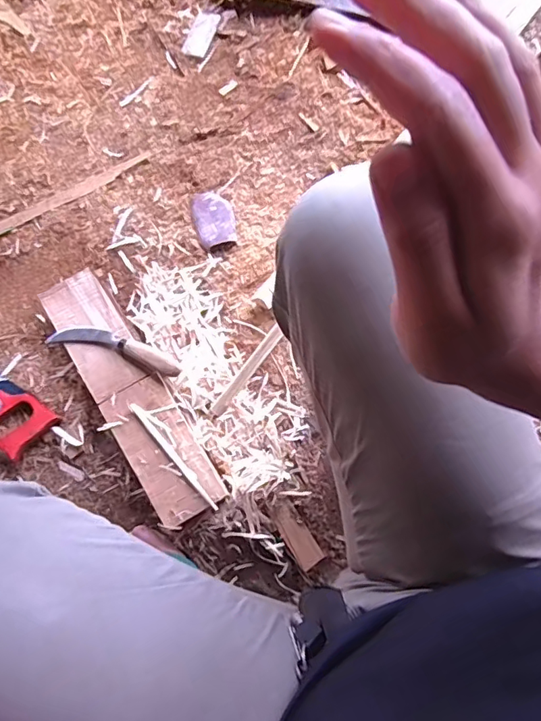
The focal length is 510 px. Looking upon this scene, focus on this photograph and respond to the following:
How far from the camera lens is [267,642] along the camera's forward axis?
1.385 feet

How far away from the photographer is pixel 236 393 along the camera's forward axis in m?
0.77

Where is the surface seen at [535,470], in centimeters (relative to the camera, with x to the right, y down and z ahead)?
(21.0, 8.8, 39.9)

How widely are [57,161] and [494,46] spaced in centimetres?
88.9

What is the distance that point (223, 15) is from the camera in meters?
0.98

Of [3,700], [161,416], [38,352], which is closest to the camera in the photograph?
[3,700]

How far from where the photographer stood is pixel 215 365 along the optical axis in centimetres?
77.8

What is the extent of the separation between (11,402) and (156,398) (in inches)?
8.97

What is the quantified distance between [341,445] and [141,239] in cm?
56.3

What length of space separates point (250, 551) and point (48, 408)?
14.53 inches

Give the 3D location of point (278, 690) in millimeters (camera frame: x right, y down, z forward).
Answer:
(7, 266, 397)

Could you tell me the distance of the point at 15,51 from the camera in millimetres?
938

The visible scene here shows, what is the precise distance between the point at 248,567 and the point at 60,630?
42.6 cm

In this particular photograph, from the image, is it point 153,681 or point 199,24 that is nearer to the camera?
point 153,681

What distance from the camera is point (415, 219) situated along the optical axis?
0.559 ft

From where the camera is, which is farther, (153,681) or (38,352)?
(38,352)

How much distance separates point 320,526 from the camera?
29.03 inches

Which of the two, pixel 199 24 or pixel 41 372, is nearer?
pixel 41 372

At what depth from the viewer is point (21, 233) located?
86.1 centimetres

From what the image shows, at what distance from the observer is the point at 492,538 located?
1.301 feet

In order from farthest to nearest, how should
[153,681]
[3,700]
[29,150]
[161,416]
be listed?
[29,150] → [161,416] → [153,681] → [3,700]

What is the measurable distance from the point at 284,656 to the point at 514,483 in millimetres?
239

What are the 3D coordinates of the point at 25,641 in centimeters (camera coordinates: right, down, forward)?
(-15.4, 17.7, 31.4)
